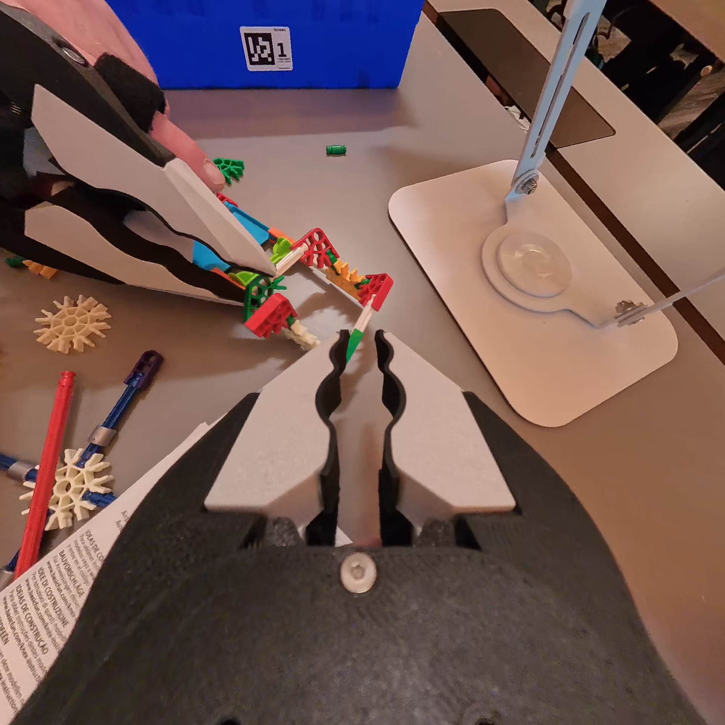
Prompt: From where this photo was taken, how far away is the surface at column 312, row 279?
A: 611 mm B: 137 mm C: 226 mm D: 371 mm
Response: C

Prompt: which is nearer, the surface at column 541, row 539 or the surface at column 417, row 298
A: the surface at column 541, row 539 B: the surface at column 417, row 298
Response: A

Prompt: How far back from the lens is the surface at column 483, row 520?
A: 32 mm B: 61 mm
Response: B

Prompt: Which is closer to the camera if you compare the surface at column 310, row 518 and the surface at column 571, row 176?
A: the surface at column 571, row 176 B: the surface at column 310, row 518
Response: B

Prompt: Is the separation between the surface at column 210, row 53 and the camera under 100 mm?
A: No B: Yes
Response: A

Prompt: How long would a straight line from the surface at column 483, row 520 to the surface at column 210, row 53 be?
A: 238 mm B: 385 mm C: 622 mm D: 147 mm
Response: B

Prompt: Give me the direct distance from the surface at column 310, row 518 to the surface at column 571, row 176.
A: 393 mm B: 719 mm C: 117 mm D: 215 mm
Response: A

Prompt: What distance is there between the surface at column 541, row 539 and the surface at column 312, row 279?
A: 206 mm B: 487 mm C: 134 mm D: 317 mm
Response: A

